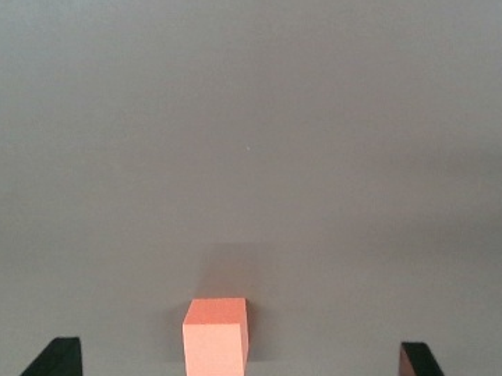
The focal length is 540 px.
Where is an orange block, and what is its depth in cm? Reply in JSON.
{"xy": [216, 337], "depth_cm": 55.4}
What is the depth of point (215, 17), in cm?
53.8
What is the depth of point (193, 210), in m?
0.583
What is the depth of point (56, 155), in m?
0.572
